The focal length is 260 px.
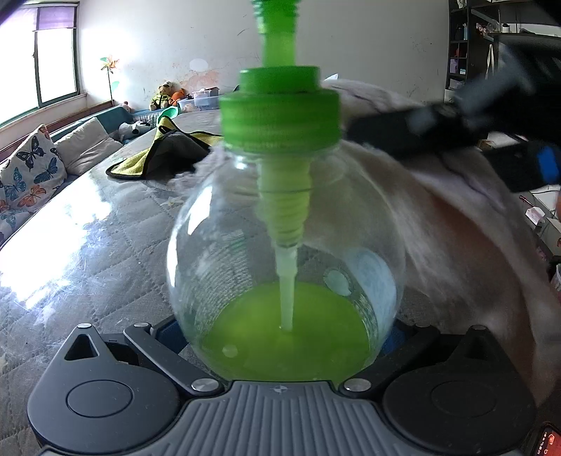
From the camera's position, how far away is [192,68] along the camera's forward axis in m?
2.06

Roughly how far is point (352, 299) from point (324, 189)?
0.04 metres

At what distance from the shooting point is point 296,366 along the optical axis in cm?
8.2

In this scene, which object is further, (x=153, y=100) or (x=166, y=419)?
(x=153, y=100)

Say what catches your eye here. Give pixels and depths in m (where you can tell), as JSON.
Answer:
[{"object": "white fluffy cloth", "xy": [456, 225]}, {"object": "yellow-and-grey cloth", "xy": [168, 154], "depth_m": 0.356}, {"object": "round clear bottle", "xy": [245, 246]}, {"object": "pale tube", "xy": [288, 281], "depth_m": 0.079}, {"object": "green pump cap", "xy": [281, 119]}, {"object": "quilted table", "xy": [87, 253], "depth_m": 0.211}]

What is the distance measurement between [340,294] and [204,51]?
2.80 meters

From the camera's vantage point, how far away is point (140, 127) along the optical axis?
6.683ft

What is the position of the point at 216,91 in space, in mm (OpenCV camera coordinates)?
(-620, -1484, 2102)

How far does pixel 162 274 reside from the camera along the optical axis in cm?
19.1

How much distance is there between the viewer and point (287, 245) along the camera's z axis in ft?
0.26

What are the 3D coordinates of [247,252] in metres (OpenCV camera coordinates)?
(-0.010, 0.002, 0.079)

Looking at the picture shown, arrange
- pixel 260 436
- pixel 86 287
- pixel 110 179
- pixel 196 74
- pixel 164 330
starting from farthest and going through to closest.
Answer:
1. pixel 196 74
2. pixel 110 179
3. pixel 86 287
4. pixel 164 330
5. pixel 260 436

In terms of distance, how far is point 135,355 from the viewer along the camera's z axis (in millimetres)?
80

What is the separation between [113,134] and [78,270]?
2449 millimetres

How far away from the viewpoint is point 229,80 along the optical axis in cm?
214.8

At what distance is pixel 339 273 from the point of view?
0.266 ft

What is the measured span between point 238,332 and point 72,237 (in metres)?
0.28

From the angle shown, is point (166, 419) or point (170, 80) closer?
point (166, 419)
